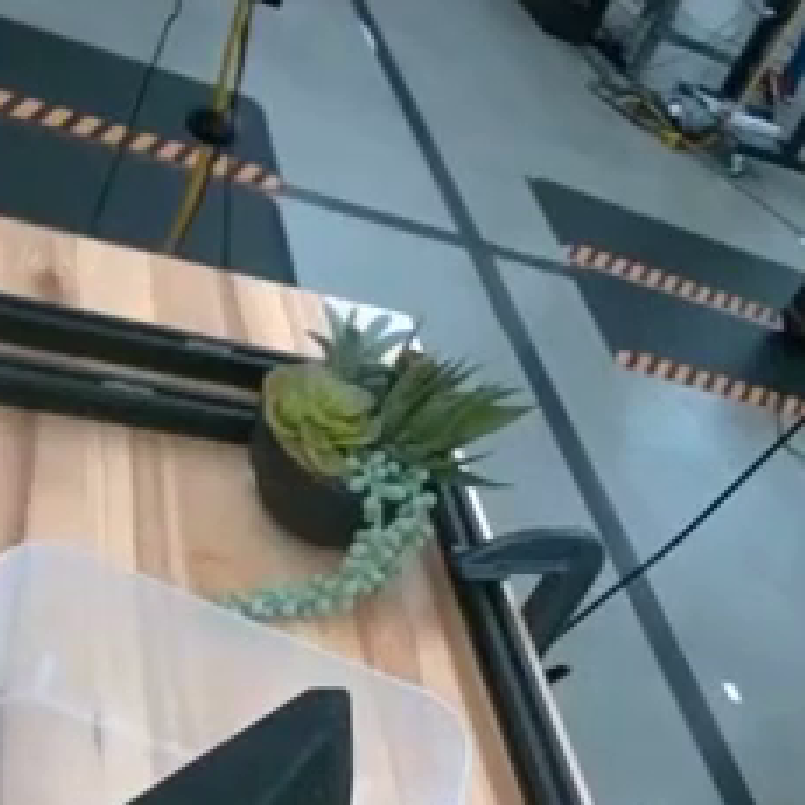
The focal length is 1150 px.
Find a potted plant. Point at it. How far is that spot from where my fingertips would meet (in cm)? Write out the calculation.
Where the fingertips would meet: at (614, 732), depth ≈ 10.9 cm
Potted plant: at (369, 414), depth ≈ 60.5 cm
Ahead = object depth − fingertip depth = 60.5 − 10.9 = 49.6 cm
Right of the fingertips ≈ -8.2 cm
Down from the fingertips ≈ -8.4 cm
Straight-line distance = √(ahead² + right² + down²) = √(49.6² + (-8.2)² + (-8.4)²) = 51.0 cm
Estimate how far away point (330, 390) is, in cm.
60.9
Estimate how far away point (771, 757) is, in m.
2.079
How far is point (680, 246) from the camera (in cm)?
373.4
